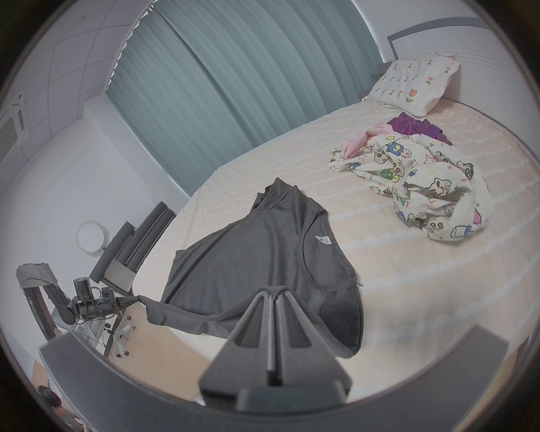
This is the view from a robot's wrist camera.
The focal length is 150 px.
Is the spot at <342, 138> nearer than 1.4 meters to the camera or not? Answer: yes
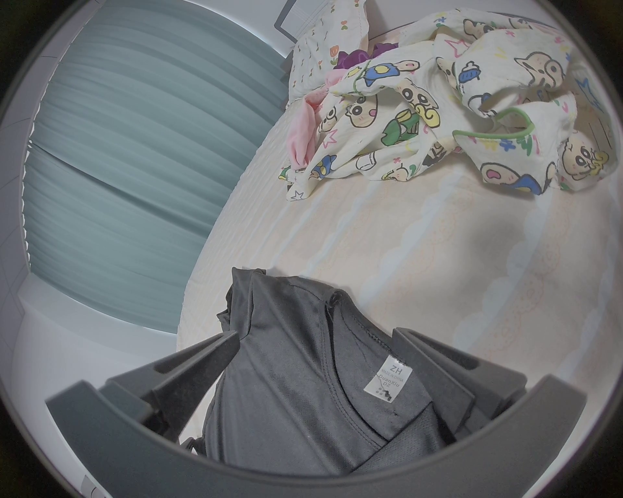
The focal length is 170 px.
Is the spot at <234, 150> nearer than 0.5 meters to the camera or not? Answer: no
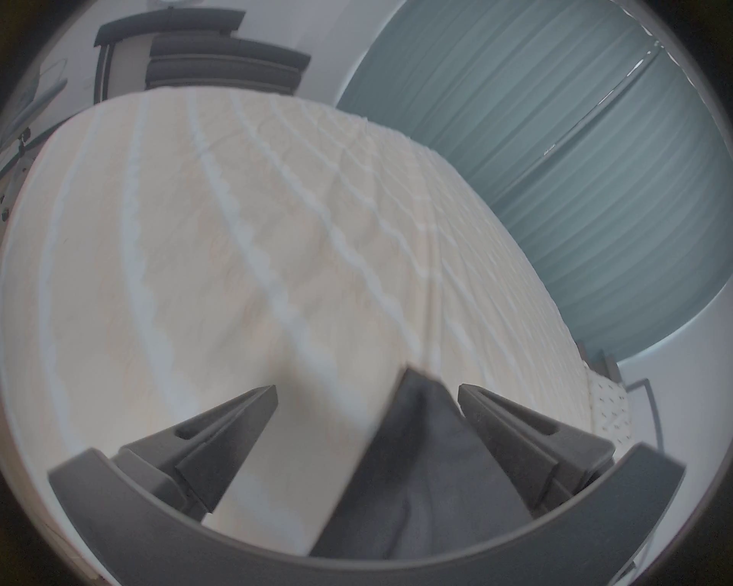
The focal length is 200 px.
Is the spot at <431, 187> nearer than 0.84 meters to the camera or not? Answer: yes
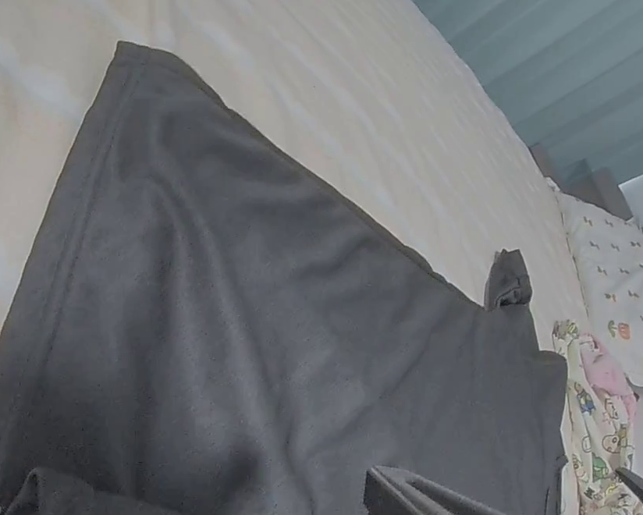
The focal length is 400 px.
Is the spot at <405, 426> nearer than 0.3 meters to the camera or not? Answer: yes
